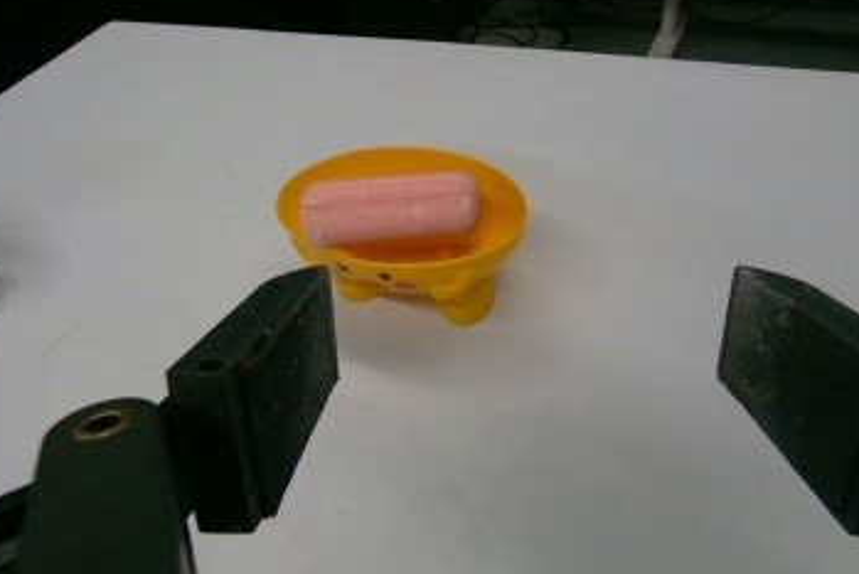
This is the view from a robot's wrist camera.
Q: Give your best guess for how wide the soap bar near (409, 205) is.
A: Close to 2.6 cm.
